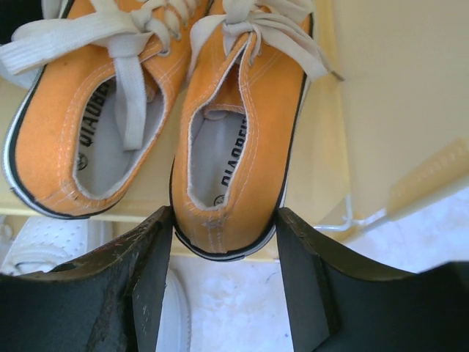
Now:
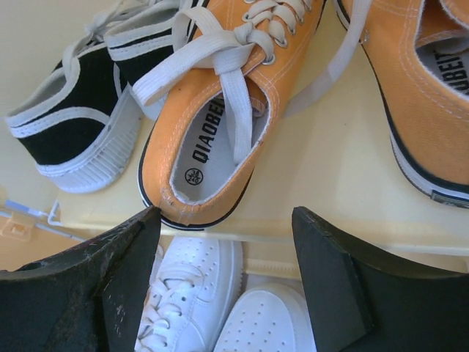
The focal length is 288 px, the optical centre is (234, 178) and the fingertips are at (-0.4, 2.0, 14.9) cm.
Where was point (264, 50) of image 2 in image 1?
[161, 41]
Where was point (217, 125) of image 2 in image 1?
[101, 105]
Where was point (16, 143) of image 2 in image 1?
out of view
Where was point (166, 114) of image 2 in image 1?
[51, 92]
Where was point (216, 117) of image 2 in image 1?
[100, 97]
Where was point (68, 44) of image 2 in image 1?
out of view
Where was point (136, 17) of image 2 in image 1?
out of view
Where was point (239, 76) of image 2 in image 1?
[136, 64]
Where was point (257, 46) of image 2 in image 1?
[155, 36]
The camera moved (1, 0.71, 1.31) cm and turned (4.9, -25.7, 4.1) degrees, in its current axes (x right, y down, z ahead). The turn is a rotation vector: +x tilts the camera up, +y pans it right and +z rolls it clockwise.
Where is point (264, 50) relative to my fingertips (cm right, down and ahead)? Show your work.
Same point in image 1: (161, 41)
Lens distortion: small
Corrected for the turn = (161, 41) rotated by (-4.9, 25.7, -4.1) degrees = (284, 73)
Shift in y = 73 - 50 = 23 px
Pixels from centre = 73 - 178 = -105 px
Depth = (focal length · move down - pixels from centre · move ahead) / shift = (288 · 0.71 - (-105) · 1.31) / 23 = (204.48 - (-137.55)) / 23 = 342.03 / 23 = 14.9 cm
Right of the camera = (x - centre x) · depth / focal length = (264 - 234) · 14.9 / 288 = 1.6 cm
Down from the camera = (y - centre y) · depth / focal length = (50 - 178) · 14.9 / 288 = -6.6 cm
From the fingertips = (right, down, depth) - fingertips = (1.6, -6.6, 14.9) - (-0.4, 2.0, 14.9) = (2.0, -8.6, 0.0) cm
Between the fingers? no
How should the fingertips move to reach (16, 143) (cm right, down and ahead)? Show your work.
Same point in image 1: out of view, so can't triangulate
Depth ≈ 24.3 cm
Right of the camera ≈ -18.7 cm
Down from the camera ≈ -3.0 cm
From the fingertips = (right, down, depth) - fingertips = (-18.7, -3.0, 24.3) - (-0.4, 2.0, 14.9) = (-18.3, -5.0, 9.4) cm
Between the fingers? no
